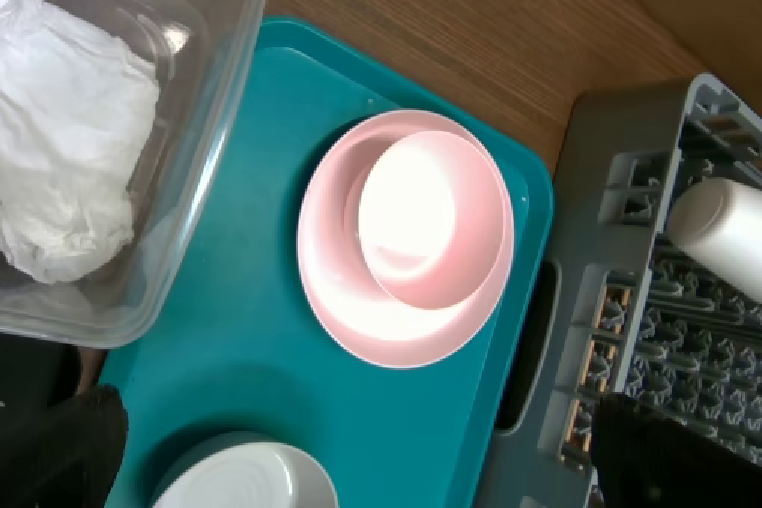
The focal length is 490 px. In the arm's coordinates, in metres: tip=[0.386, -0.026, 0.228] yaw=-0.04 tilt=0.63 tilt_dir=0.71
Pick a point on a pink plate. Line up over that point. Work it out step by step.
Pink plate: at (397, 335)
Where the gripper would land: (180, 278)
Error right in the image ~ 0.153 m
Error up in the image ~ -0.050 m
Image right, in the arm's axes = (cos(yaw), sin(yaw)) = (cos(-0.04), sin(-0.04)) = (0.999, -0.040)
Image up, in the arm's axes = (-sin(yaw), cos(yaw)) = (0.040, 0.999)
Move = error right * image right + error up * image up = 0.153 * (0.999, -0.040) + (-0.050) * (0.040, 0.999) = (0.151, -0.056) m
New position = tip + move = (0.386, -0.026) + (0.151, -0.056) = (0.537, -0.082) m
Length of the move = sqrt(0.151**2 + (-0.056)**2) = 0.161 m
Lined up to begin with (within 0.02 m)? 0.161 >= 0.02, so no
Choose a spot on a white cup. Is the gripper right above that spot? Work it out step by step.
White cup: at (744, 230)
Where the gripper would land: (180, 278)
Error right in the image ~ 0.344 m
Error up in the image ~ 0.033 m
Image right, in the arm's axes = (cos(yaw), sin(yaw)) = (cos(-0.04), sin(-0.04)) = (0.999, -0.040)
Image up, in the arm's axes = (-sin(yaw), cos(yaw)) = (0.040, 0.999)
Move = error right * image right + error up * image up = 0.344 * (0.999, -0.040) + 0.033 * (0.040, 0.999) = (0.345, 0.019) m
New position = tip + move = (0.386, -0.026) + (0.345, 0.019) = (0.731, -0.007) m
Length of the move = sqrt(0.345**2 + 0.019**2) = 0.346 m
Lined up (within 0.02 m)? 0.346 >= 0.02, so no
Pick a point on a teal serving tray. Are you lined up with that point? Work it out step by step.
Teal serving tray: at (236, 365)
Where the gripper would land: (180, 278)
Error right in the image ~ 0.035 m
Error up in the image ~ -0.060 m
Image right, in the arm's axes = (cos(yaw), sin(yaw)) = (cos(-0.04), sin(-0.04)) = (0.999, -0.040)
Image up, in the arm's axes = (-sin(yaw), cos(yaw)) = (0.040, 0.999)
Move = error right * image right + error up * image up = 0.035 * (0.999, -0.040) + (-0.060) * (0.040, 0.999) = (0.033, -0.061) m
New position = tip + move = (0.386, -0.026) + (0.033, -0.061) = (0.419, -0.087) m
Length of the move = sqrt(0.033**2 + (-0.061)**2) = 0.069 m
Lined up (within 0.02 m)? 0.069 >= 0.02, so no
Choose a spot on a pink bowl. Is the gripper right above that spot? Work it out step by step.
Pink bowl: at (435, 202)
Where the gripper would land: (180, 278)
Error right in the image ~ 0.187 m
Error up in the image ~ 0.052 m
Image right, in the arm's axes = (cos(yaw), sin(yaw)) = (cos(-0.04), sin(-0.04)) = (0.999, -0.040)
Image up, in the arm's axes = (-sin(yaw), cos(yaw)) = (0.040, 0.999)
Move = error right * image right + error up * image up = 0.187 * (0.999, -0.040) + 0.052 * (0.040, 0.999) = (0.189, 0.044) m
New position = tip + move = (0.386, -0.026) + (0.189, 0.044) = (0.575, 0.018) m
Length of the move = sqrt(0.189**2 + 0.044**2) = 0.194 m
Lined up (within 0.02 m)? 0.194 >= 0.02, so no
